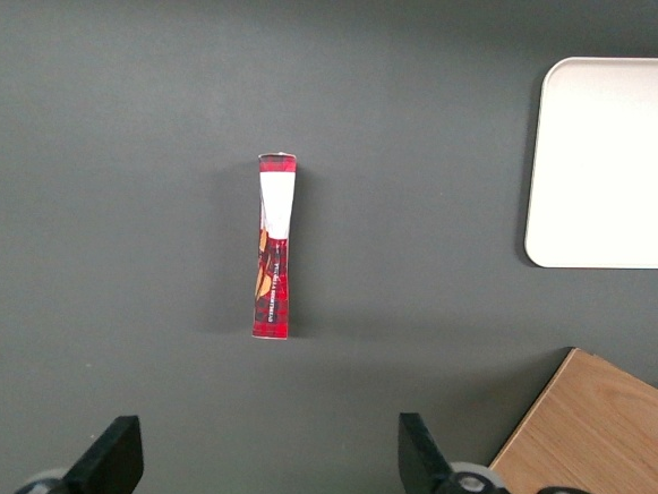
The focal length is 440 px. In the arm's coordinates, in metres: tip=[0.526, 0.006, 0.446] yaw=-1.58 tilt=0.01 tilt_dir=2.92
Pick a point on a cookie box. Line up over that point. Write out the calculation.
Cookie box: pixel (273, 247)
Spot straight below the gripper: (286, 272)
Error right in the image ≈ -0.014 m
Error up in the image ≈ 0.029 m
Image right, in the arm's axes = (cos(yaw), sin(yaw)) = (cos(-1.58), sin(-1.58)) = (-0.009, -1.000)
Image up, in the arm's axes = (-sin(yaw), cos(yaw)) = (1.000, -0.009)
Move = error right × image right + error up × image up = -0.014 × (-0.009, -1.000) + 0.029 × (1.000, -0.009) = (0.029, 0.014) m
Goal = tip + move = (0.526, 0.006) + (0.029, 0.014) = (0.555, 0.020) m
Length of the move = √(0.029² + 0.014²) = 0.032 m
Lined up already (within 0.02 m)? 0.032 ≥ 0.02, so no
